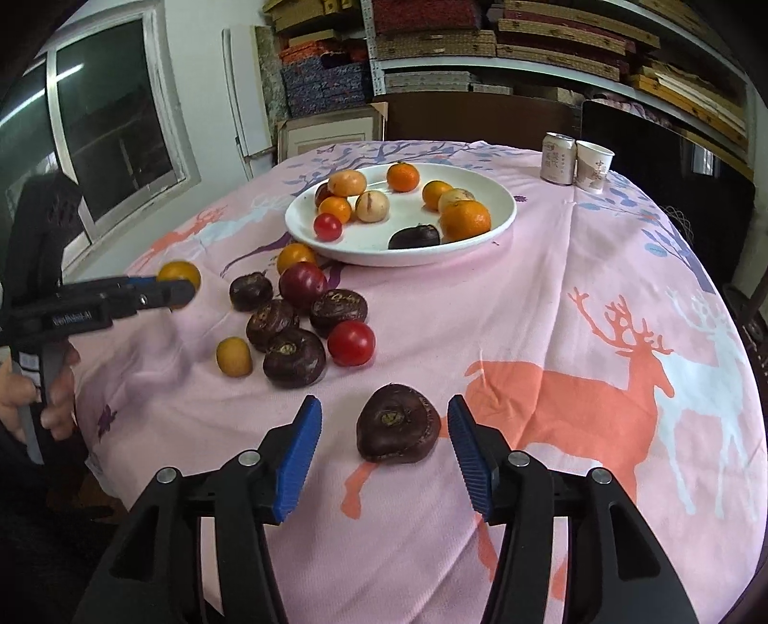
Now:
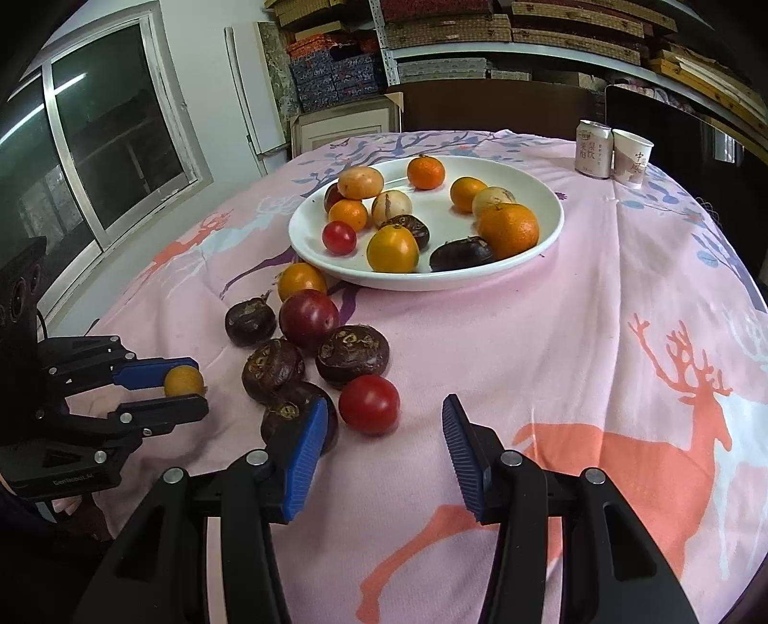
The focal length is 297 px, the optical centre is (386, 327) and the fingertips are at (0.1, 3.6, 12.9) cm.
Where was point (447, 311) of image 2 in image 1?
[415, 282]
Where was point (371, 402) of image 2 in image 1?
[353, 338]
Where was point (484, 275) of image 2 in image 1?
[440, 253]
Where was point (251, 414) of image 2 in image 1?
[253, 359]
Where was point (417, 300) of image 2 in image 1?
[391, 275]
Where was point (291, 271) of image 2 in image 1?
[288, 250]
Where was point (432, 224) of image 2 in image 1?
[406, 219]
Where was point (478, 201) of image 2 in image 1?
[442, 200]
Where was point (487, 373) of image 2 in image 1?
[446, 325]
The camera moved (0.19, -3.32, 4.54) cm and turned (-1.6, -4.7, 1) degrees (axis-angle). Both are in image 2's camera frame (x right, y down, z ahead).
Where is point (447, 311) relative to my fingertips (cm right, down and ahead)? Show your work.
Same point in image 1: (415, 282)
Lens distortion: small
With the camera's turn undone = (415, 282) rotated by (1.6, 4.7, -1) degrees = (439, 272)
Shift in y = 272 - 311 = -39 px
Pixels from centre = 272 - 327 = -55 px
Depth = (focal length * move down - pixels from centre * move ahead) / shift = (297 * (-3.32) - (-55) * 4.54) / (-39) = (-986.04 - (-249.7)) / (-39) = -736.34 / (-39) = 18.9 cm
Right of the camera = (x - centre x) * depth / focal length = (447 - 386) * 18.9 / 297 = 3.9 cm
Down from the camera = (y - centre y) * depth / focal length = (311 - 327) * 18.9 / 297 = -1.0 cm
Offset = (right, down, depth) - fingertips = (3.9, -1.0, 18.9) - (0.1, 3.6, 12.9) = (3.8, -4.6, 6.0) cm
Between the fingers? no
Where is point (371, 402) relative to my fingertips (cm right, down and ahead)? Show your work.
Same point in image 1: (353, 338)
Lens distortion: small
With the camera's turn undone = (353, 338) rotated by (1.6, 4.7, -1) degrees = (378, 330)
Shift in y = 330 - 402 = -72 px
Pixels from centre = 330 - 327 = 3 px
Depth = (focal length * move down - pixels from centre * move ahead) / shift = (297 * (-3.32) - 3 * 4.54) / (-72) = (-986.04 - 13.62) / (-72) = -999.66 / (-72) = 13.9 cm
Right of the camera = (x - centre x) * depth / focal length = (371 - 386) * 13.9 / 297 = -0.7 cm
Down from the camera = (y - centre y) * depth / focal length = (402 - 327) * 13.9 / 297 = 3.5 cm
Offset = (right, down, depth) - fingertips = (-0.7, 3.5, 13.9) - (0.1, 3.6, 12.9) = (-0.8, -0.1, 1.0) cm
Between the fingers? maybe
